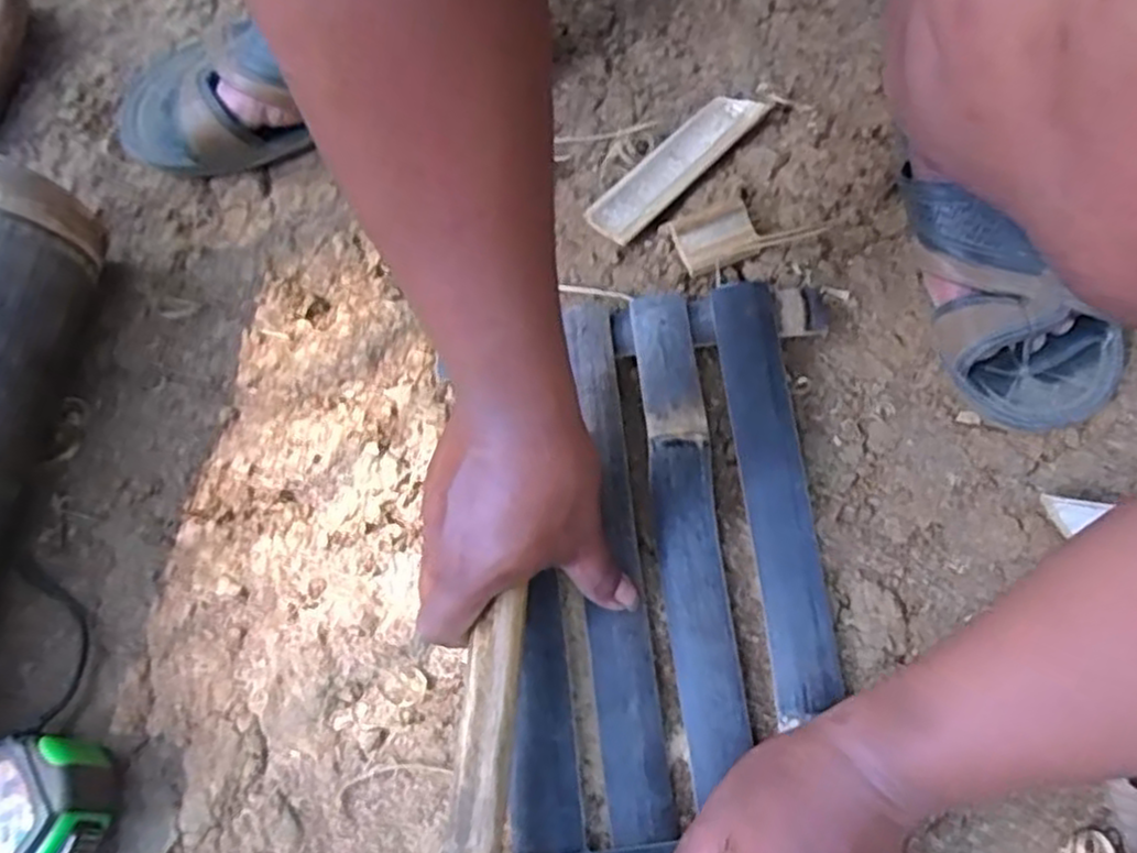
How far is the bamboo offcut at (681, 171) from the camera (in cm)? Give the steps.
Edge pixels: (600, 234), (748, 99)
Actual size ≈ 13.4 cm
Size in the image = √((748 - 600)² + (234 - 99)²) = 200 px
Focal length ≈ 790 px
Depth = focal length × actual size / size in the image = 790 × 13.4 / 200 = 52.9 cm
